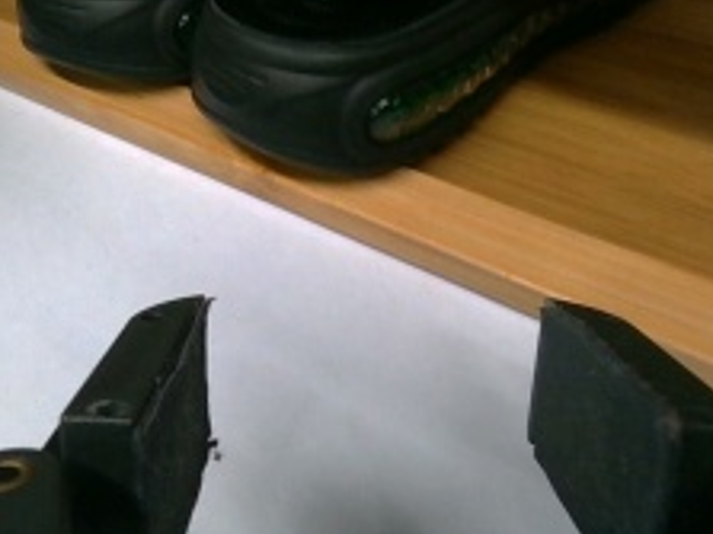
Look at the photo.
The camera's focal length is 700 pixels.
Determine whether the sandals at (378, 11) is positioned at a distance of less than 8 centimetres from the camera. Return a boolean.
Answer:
False
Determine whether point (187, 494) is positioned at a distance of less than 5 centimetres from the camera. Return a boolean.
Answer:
False
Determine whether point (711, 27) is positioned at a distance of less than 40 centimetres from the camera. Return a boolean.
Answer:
True
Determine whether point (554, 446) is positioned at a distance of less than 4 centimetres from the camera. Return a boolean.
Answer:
False
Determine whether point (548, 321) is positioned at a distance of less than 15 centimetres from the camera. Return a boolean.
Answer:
True
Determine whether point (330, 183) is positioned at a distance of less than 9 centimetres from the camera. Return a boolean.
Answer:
False
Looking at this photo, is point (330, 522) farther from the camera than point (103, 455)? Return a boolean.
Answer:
True
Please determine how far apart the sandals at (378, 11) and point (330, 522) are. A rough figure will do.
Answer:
11 centimetres
